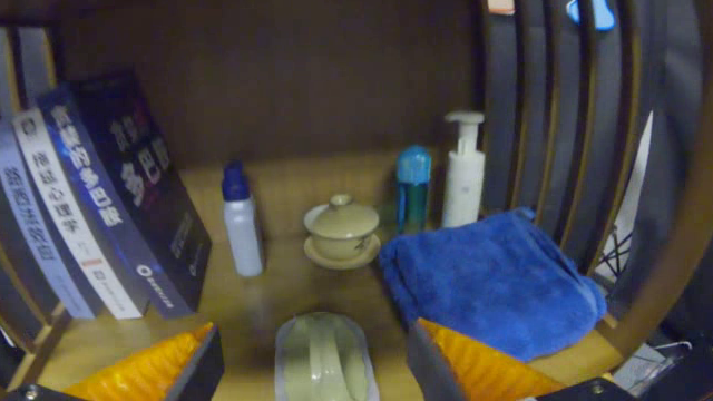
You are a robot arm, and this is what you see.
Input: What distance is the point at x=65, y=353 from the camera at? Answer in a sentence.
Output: In this image, the depth of the point at x=65, y=353 is roughly 9.2 inches.
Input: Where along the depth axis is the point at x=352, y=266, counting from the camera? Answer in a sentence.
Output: The range from the camera to the point at x=352, y=266 is 15.2 inches.
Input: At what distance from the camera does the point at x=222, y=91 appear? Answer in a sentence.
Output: Relative to the camera, the point at x=222, y=91 sits at a depth of 14.7 inches.
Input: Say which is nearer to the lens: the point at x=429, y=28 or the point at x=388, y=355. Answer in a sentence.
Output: Between the point at x=388, y=355 and the point at x=429, y=28, the nearer to the camera turns out to be the point at x=388, y=355.
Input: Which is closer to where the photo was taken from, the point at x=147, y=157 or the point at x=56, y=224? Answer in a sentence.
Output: Checking the point at x=147, y=157 against the point at x=56, y=224, the one with less depth is the point at x=56, y=224.
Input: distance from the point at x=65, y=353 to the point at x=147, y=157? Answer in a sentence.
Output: A string stretched from the point at x=65, y=353 to the point at x=147, y=157 would measure 9.7 inches.
